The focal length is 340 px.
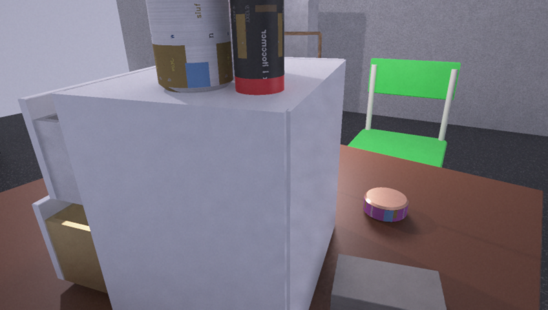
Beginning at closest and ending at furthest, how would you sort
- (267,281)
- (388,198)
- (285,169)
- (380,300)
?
(285,169) < (267,281) < (380,300) < (388,198)

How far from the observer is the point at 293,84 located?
35.9 cm

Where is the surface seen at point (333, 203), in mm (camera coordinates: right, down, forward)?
(105, 86, 590)

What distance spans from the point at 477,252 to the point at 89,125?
0.61 meters

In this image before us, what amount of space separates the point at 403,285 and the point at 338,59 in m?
0.34

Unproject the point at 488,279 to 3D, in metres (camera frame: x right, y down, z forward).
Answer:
(0.327, 0.190, 0.512)

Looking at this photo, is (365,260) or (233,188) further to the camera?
(365,260)

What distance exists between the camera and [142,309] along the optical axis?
43.0cm

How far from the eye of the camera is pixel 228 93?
0.32 metres

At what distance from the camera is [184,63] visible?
0.31 metres

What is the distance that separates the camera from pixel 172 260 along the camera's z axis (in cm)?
37.2

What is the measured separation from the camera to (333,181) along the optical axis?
0.55 metres

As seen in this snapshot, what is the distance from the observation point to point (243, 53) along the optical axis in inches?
12.00

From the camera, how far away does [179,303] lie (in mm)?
398

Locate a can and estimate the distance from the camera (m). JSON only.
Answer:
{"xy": [385, 205], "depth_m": 0.643}

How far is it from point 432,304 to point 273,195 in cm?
29.2

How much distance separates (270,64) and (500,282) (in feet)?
1.58

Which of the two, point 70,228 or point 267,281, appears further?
point 70,228
